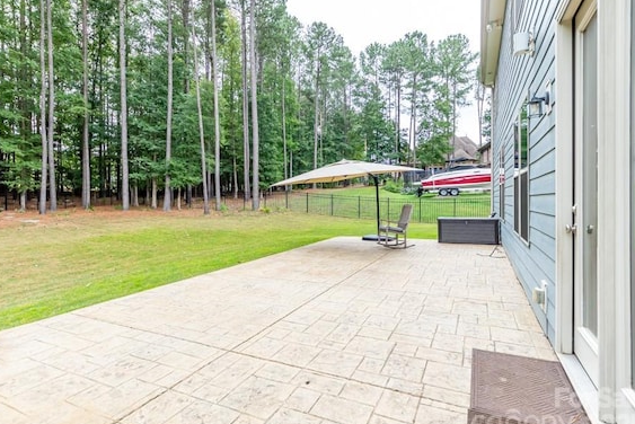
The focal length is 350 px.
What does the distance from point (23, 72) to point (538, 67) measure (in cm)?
2138

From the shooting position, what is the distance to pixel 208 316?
340cm

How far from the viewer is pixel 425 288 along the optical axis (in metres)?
4.34

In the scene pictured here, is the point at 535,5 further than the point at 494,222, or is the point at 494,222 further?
the point at 494,222

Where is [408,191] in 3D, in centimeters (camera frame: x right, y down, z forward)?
(618, -141, 2383)

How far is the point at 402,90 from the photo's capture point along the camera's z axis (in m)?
31.9

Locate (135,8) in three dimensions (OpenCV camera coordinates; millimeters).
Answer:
(-9464, -10589, 17990)

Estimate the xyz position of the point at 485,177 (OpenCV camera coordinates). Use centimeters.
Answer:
(957, -196, 2014)

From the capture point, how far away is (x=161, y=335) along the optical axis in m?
2.93

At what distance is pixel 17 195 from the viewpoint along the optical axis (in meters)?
19.9

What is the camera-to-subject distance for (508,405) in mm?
1934

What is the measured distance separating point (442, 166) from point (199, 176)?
2438 cm

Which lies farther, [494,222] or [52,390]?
[494,222]

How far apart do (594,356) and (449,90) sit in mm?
32446

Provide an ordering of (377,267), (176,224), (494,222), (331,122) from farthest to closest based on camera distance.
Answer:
(331,122) → (176,224) → (494,222) → (377,267)

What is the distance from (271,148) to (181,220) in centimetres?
1069

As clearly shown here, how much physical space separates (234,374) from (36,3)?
21133 mm

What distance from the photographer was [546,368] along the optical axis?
7.70 ft

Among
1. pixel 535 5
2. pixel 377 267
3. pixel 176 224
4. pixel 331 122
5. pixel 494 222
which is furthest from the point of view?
pixel 331 122

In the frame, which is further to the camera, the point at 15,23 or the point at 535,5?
the point at 15,23

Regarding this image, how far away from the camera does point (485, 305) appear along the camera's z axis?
3717mm

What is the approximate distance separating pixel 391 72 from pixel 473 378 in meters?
33.1

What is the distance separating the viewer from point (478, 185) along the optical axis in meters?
20.6
